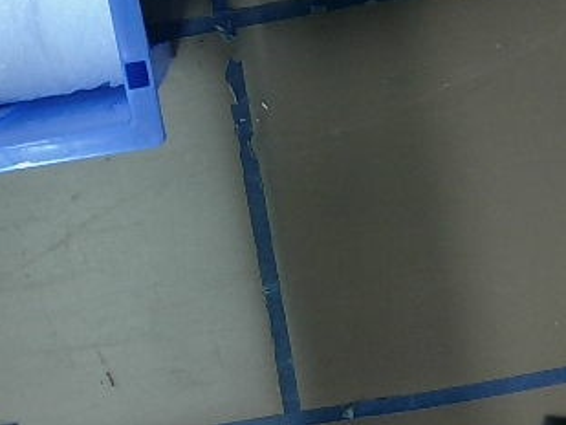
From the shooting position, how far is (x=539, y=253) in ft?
1.674

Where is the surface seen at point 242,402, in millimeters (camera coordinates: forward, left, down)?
(519, 25, 113)

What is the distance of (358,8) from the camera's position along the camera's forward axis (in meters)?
0.466

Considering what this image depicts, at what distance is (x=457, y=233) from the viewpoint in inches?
19.81

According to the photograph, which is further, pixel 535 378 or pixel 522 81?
pixel 535 378

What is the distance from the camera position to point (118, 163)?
1.565ft

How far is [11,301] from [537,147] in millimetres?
315

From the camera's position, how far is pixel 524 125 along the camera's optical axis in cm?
49.1

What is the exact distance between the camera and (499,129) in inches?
19.29

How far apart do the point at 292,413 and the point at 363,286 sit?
89 mm

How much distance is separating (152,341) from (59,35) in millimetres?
189

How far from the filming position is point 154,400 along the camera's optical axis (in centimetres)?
51.4

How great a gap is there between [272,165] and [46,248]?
0.455 ft

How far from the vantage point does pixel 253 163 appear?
48.3 cm

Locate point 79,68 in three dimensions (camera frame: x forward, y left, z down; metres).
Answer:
(0.430, 0.105, -0.074)

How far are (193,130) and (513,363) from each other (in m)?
0.235

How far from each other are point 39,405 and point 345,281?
19.7 cm

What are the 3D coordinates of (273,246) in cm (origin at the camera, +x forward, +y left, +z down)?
(49.6, 0.6, 1.9)

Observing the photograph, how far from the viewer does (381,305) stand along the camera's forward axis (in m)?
0.510
